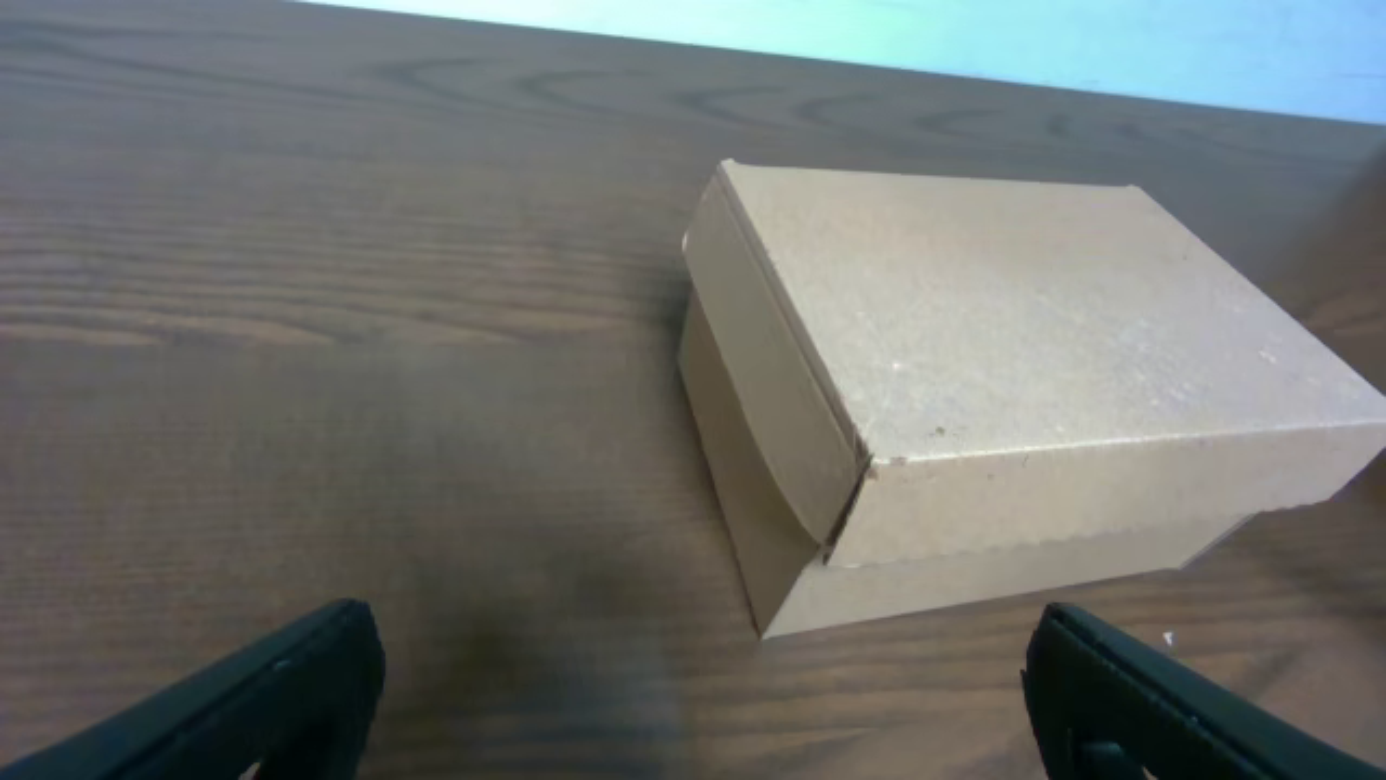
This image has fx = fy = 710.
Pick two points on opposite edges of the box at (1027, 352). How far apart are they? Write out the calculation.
Real size ≈ 15.8 cm
Edge pixels: (999, 182), (1067, 584)
Size in the image = √((1067 − 999)² + (584 − 182)²) = 408 px
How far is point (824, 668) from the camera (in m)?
0.236
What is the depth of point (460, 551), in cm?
24.0
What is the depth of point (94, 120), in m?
0.363
